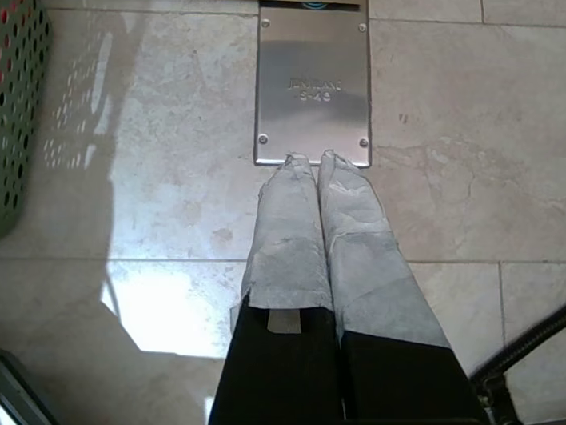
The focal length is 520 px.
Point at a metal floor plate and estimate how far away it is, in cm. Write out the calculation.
Pixel: (312, 61)
Edge pixels: (256, 83), (370, 85)
Apparent span = √((370 − 256)² + (85 − 83)²) = 114 px
Physical span ≈ 15.9 cm
Depth = focal length × physical span / apparent span = 520 × 15.9 / 114 = 72.5 cm
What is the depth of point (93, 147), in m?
0.69
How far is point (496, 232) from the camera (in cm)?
69.8
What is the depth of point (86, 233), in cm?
67.6
